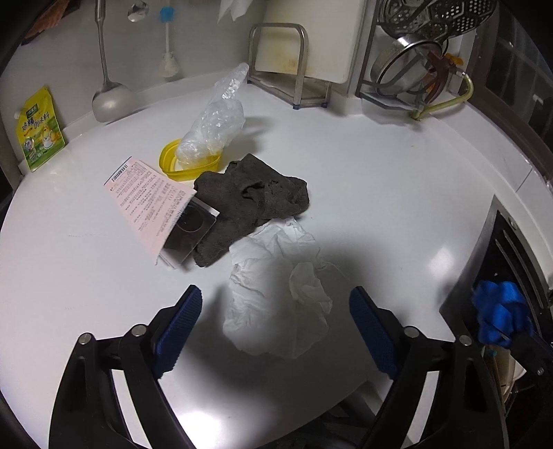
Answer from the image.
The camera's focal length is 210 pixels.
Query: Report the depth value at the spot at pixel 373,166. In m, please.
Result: Around 0.256 meters.
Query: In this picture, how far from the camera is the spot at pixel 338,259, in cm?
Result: 16.7 centimeters, roughly.
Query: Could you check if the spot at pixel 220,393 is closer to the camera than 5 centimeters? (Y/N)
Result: N
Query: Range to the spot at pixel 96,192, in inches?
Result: Depth: 7.5 inches.
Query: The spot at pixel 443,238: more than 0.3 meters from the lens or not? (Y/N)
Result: N
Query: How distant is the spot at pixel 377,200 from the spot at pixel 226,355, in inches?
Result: Best guess: 8.2 inches.
